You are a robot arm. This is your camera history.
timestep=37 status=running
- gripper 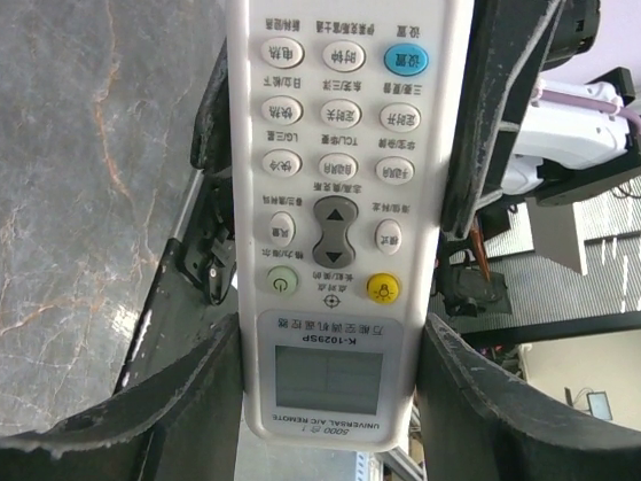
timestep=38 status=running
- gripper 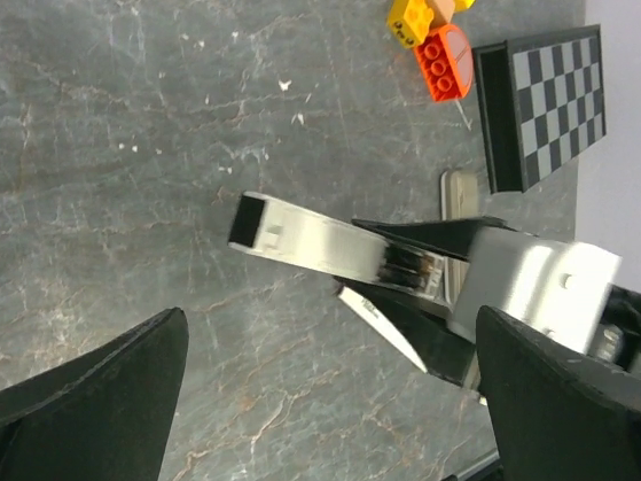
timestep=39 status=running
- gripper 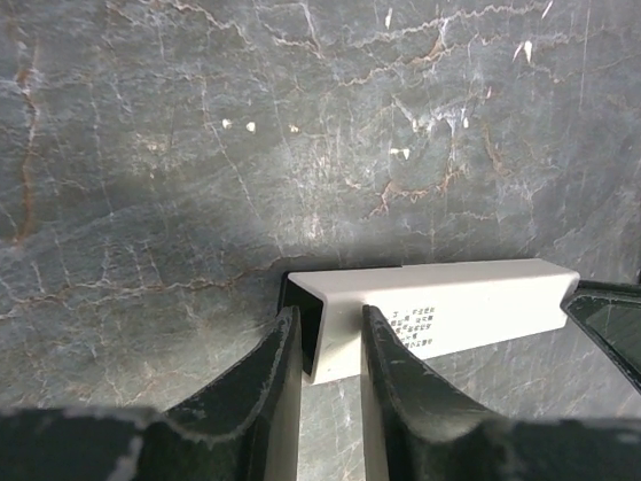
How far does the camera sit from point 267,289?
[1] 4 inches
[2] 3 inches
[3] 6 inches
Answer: 3
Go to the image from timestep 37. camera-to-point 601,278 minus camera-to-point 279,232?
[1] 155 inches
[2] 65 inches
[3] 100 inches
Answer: 1
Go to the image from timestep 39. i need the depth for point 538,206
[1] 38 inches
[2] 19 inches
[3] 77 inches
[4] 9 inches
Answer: 4
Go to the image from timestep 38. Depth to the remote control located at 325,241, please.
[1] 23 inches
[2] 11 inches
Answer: 2
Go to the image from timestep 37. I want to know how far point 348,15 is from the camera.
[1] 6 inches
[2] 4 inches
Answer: 2
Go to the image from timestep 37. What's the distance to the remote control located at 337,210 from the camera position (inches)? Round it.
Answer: 4 inches
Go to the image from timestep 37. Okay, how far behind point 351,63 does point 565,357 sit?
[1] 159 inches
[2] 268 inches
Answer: 1
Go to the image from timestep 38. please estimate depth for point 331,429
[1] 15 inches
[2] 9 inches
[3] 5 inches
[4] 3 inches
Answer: 1
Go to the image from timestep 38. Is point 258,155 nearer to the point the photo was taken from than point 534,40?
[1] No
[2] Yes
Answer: 2
